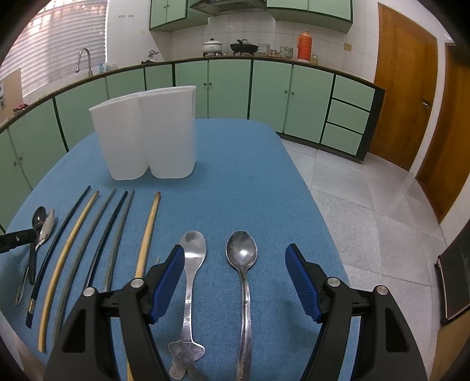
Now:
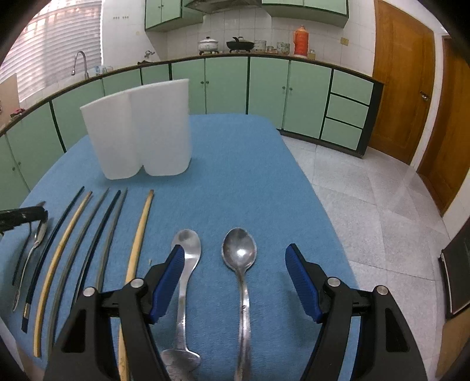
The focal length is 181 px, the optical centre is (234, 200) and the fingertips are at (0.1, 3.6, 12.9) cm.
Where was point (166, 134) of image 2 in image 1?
[173, 138]
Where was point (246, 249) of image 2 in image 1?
[248, 250]
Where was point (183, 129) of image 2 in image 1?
[189, 134]
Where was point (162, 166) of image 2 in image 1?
[168, 169]
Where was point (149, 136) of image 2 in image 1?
[156, 139]
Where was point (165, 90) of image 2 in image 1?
[174, 97]
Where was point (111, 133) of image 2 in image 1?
[120, 135]
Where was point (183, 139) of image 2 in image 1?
[189, 143]
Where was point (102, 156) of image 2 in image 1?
[109, 157]
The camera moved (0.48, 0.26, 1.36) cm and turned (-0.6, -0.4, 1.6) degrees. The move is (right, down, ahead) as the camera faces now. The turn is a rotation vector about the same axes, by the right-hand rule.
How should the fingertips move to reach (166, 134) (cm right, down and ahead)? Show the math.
Same point in image 1: (173, 138)
Lens distortion: too large to triangulate
Estimated depth ≈ 19.5 cm
Right of the camera ≈ -8.2 cm
Down from the camera ≈ -7.8 cm
Offset = (right, down, depth) - fingertips = (-8.2, -7.8, 19.5) - (0.1, 3.6, 12.9) = (-8.3, -11.4, 6.6) cm
Would closing now pinch that exact spot? no
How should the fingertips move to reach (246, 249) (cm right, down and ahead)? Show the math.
Same point in image 1: (248, 250)
Lens distortion: small
Without the rotation = (248, 250) rotated by (0.6, 0.4, -1.6) degrees = (251, 248)
Parallax in x = 251 - 246 = 5 px, too small to triangulate
Estimated depth ≈ 14.5 cm
Right of the camera = (x - centre x) * depth / focal length = (246 - 234) * 14.5 / 181 = 1.0 cm
Down from the camera = (y - centre y) * depth / focal length = (249 - 200) * 14.5 / 181 = 3.9 cm
Offset = (right, down, depth) - fingertips = (1.0, 3.9, 14.5) - (0.1, 3.6, 12.9) = (0.9, 0.3, 1.6) cm
Would closing now pinch that exact spot? maybe
